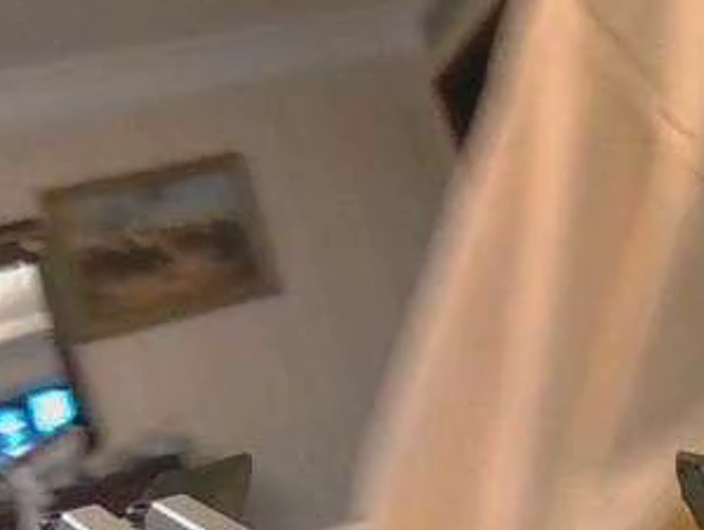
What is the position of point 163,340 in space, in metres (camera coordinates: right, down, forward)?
(-0.728, 0.294, 3.678)

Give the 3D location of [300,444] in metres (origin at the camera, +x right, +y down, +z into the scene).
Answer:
(-0.200, 0.710, 3.712)

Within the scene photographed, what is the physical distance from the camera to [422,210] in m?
4.102

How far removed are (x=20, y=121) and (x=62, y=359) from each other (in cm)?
96.7

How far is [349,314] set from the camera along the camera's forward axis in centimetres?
389.7

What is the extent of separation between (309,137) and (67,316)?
124.7cm

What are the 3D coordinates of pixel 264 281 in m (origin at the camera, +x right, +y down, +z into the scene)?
(-0.350, 0.067, 3.835)

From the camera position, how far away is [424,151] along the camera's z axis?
13.697 feet

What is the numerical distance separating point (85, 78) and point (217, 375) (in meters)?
1.314

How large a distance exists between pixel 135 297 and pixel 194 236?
0.340 m

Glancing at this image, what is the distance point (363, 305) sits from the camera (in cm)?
392.1

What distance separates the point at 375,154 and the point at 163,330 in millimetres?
1197

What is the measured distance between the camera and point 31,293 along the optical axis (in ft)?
11.683

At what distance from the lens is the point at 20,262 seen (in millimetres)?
3579

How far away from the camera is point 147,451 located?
10.192ft

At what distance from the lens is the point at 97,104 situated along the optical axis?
3834 millimetres

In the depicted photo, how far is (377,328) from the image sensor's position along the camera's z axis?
3913 mm

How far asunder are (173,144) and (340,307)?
37.79 inches
